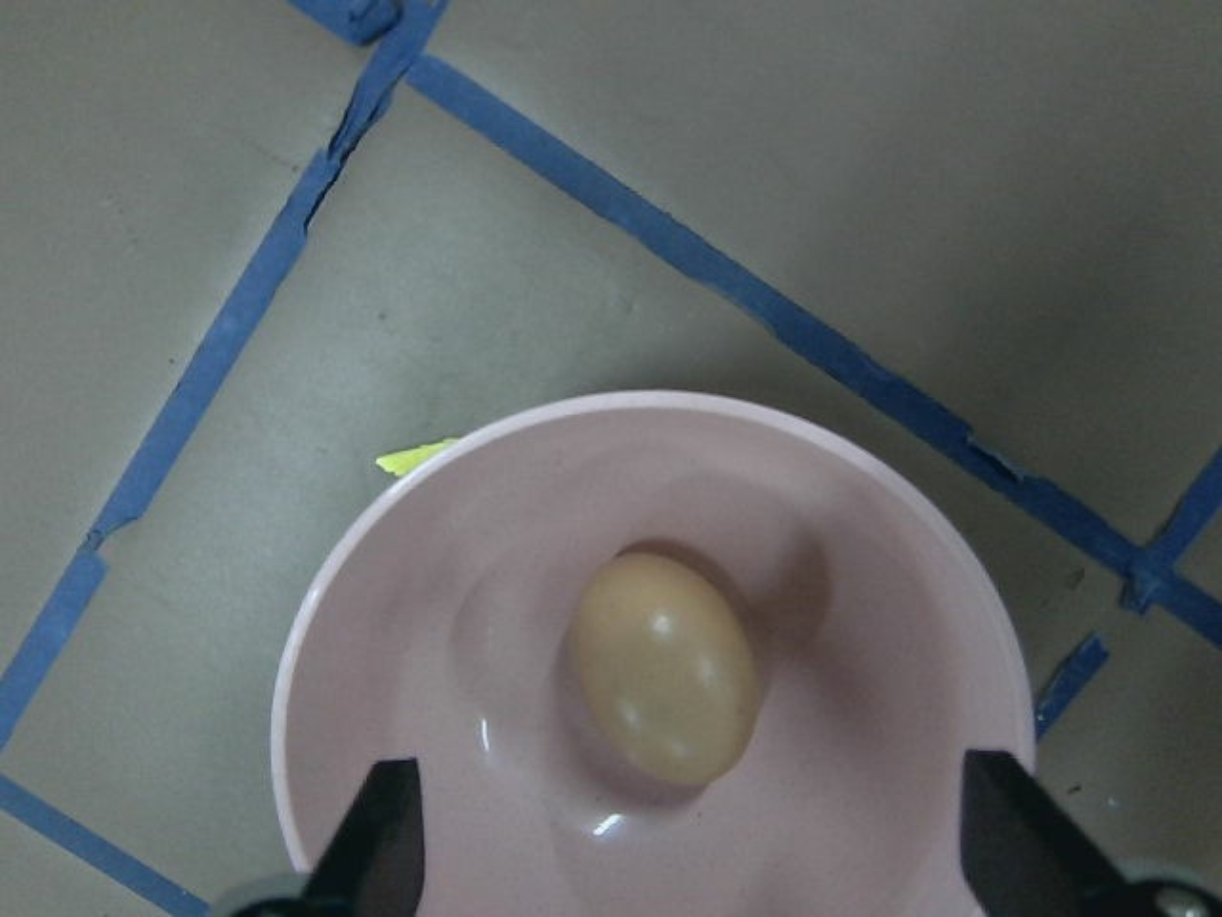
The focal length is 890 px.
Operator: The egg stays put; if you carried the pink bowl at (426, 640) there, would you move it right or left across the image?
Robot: right
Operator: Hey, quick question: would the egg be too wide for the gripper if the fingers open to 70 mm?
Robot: no
